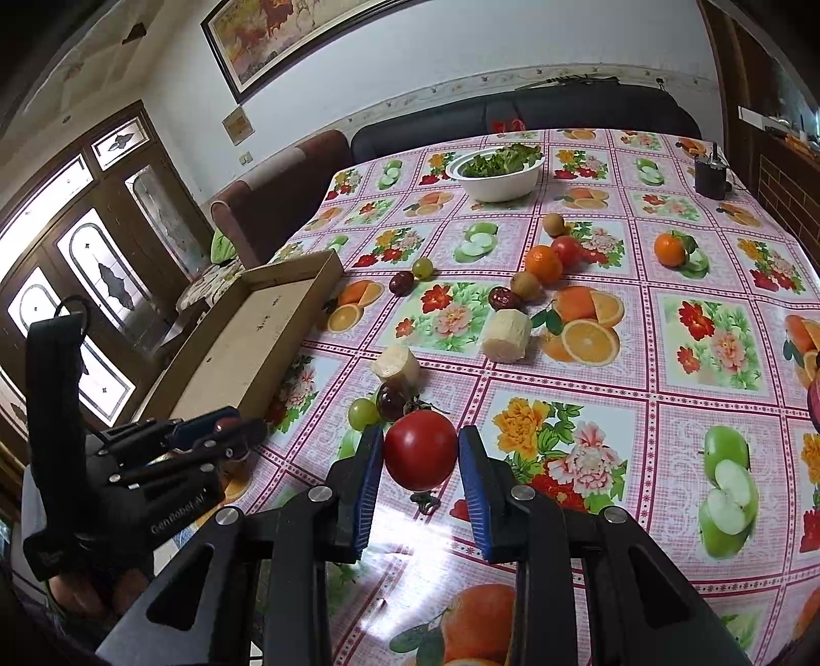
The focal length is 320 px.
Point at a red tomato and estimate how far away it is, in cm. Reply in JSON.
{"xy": [423, 442], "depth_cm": 11.6}
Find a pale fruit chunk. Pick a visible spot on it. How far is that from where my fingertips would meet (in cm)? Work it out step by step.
Where the fingertips would meet: at (421, 439), depth ~ 12.9 cm
Pale fruit chunk: at (508, 329), depth ~ 21.3 cm
Forward = object depth - fingertip depth = 21.3 - 12.9 = 8.4 cm
Right of the fingertips ~ 6.1 cm
Down from the fingertips ~ -5.3 cm
Straight-line distance = sqrt(forward**2 + right**2 + down**2) = sqrt(8.4**2 + 6.1**2 + (-5.3)**2) = 11.7 cm
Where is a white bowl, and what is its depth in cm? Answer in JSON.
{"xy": [511, 186], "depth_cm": 36.5}
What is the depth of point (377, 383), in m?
0.26
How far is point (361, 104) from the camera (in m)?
1.48
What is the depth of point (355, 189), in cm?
60.5
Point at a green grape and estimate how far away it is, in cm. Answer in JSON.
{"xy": [363, 412], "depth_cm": 22.0}
